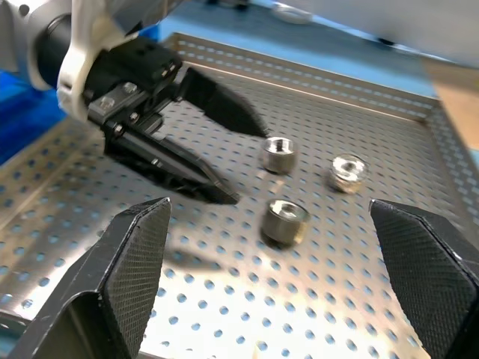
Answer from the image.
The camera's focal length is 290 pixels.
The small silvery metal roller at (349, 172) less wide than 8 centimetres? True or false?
True.
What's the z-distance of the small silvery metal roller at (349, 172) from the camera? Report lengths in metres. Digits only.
0.29
